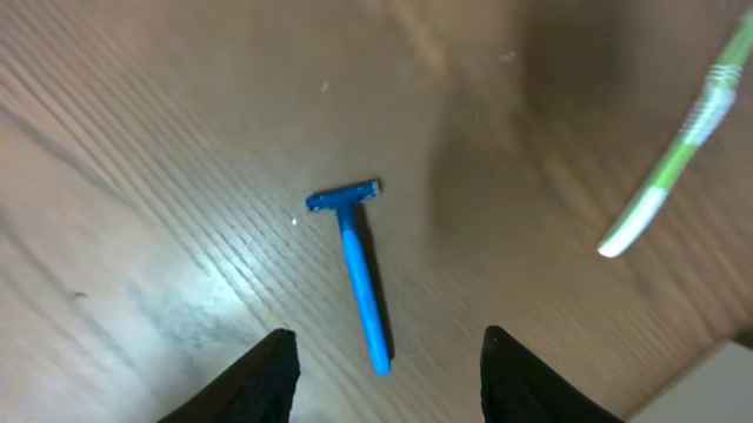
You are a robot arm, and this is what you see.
Q: is it lined up with the blue razor within 0.52 inches or not
True or false?
A: False.
